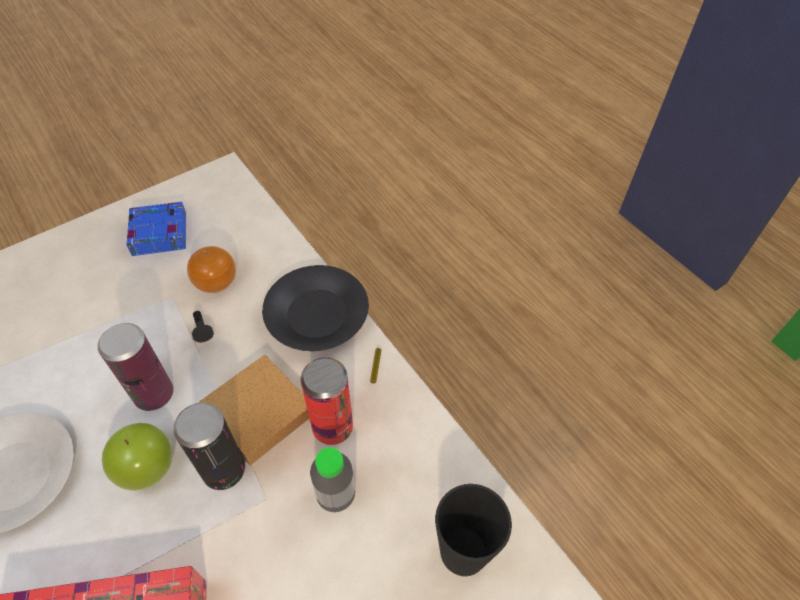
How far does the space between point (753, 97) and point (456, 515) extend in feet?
3.982

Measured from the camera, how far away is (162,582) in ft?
2.150

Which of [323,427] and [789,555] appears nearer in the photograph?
[323,427]

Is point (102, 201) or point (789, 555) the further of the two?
point (102, 201)

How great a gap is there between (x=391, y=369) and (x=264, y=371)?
171mm

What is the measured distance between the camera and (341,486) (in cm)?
71.5

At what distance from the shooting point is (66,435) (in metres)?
0.800

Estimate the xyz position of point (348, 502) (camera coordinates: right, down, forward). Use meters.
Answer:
(-0.061, 0.239, 0.763)

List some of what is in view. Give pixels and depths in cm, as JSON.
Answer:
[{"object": "bottle", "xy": [333, 480], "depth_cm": 70.7}, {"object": "box", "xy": [156, 228], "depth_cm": 100.0}]

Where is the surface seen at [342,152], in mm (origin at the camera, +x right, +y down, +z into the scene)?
(-187, -481, 2105)

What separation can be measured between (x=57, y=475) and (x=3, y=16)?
8.250 ft

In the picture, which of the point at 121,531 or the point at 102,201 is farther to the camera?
the point at 102,201

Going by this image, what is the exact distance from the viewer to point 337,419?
0.763 m

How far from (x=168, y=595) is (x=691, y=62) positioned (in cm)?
151.6

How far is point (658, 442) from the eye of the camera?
1.514 metres

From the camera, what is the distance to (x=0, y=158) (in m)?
2.074

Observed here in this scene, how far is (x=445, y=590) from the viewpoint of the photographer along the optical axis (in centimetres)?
71.9

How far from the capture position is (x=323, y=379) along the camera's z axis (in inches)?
28.49
